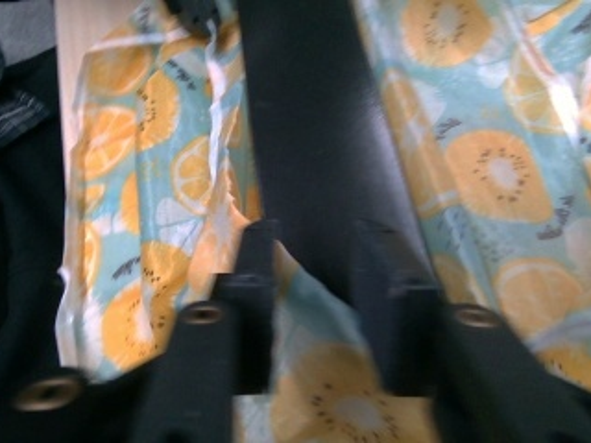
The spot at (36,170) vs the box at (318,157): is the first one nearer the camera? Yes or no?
No

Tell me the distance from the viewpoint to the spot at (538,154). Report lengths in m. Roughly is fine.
The depth is 0.19 m.

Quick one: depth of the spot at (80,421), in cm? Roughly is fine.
I'd say 5 cm.

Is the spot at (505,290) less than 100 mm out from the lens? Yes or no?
No

